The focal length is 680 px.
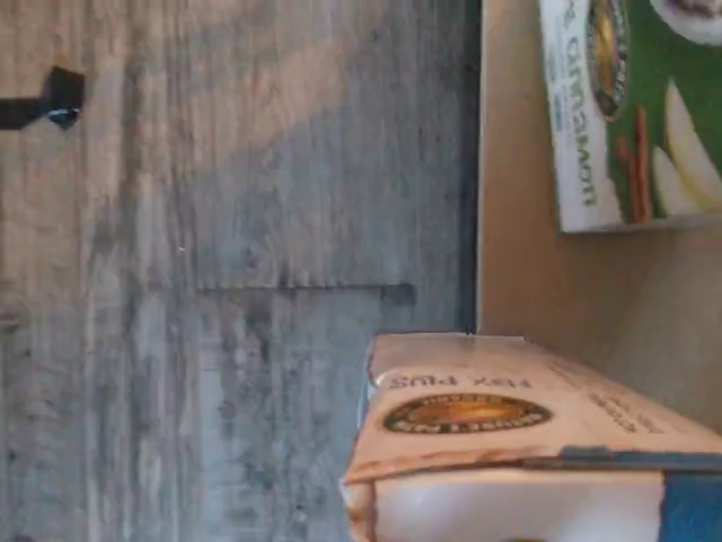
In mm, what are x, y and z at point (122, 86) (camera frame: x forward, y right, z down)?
(408, -148, -117)

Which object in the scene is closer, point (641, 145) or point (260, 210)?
point (641, 145)

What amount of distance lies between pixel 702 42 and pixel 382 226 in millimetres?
242

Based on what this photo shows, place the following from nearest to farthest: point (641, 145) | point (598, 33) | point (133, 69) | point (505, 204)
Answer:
point (641, 145), point (598, 33), point (505, 204), point (133, 69)

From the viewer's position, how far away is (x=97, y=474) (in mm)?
413

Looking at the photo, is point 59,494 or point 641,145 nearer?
point 641,145

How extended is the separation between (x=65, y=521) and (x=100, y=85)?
26.2cm

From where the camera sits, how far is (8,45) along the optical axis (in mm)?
408

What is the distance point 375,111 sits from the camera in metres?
0.408

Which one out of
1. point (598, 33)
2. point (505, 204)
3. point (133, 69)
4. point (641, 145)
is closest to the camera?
point (641, 145)

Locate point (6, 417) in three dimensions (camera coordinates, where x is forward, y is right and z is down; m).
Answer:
(0.412, -0.219, 0.080)

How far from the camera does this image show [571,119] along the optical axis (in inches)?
11.34

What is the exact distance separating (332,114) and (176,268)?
131mm

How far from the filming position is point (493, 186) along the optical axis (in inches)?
13.03

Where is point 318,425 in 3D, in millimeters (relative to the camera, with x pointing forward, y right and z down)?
(412, -32, 86)

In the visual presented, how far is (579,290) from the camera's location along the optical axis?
332 millimetres

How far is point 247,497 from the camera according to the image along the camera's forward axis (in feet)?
1.355

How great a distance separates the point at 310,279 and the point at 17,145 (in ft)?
0.630

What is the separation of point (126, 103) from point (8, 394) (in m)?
0.188

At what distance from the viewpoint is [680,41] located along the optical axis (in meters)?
0.195

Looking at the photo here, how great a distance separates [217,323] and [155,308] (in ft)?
0.125

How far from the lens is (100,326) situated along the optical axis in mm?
411

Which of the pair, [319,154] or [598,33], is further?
[319,154]
